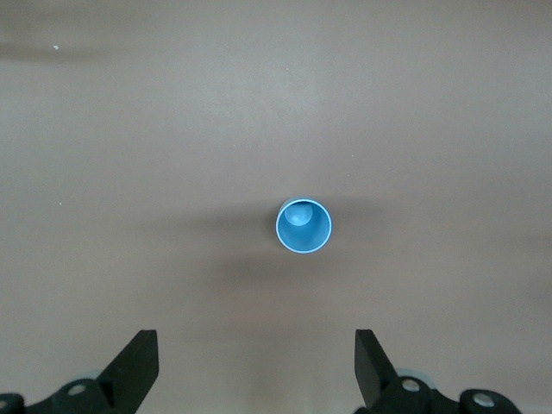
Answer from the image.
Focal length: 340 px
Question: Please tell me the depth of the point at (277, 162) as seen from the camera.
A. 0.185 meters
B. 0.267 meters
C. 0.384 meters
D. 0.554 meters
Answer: D.

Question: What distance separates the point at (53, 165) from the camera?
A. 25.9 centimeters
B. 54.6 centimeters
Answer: B.

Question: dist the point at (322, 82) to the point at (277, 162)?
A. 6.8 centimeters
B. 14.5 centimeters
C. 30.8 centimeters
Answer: B.

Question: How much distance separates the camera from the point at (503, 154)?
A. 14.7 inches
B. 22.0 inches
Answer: B.

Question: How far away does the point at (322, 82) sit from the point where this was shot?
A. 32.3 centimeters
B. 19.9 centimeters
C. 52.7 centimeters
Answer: C.

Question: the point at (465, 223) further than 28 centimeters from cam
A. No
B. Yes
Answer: B.

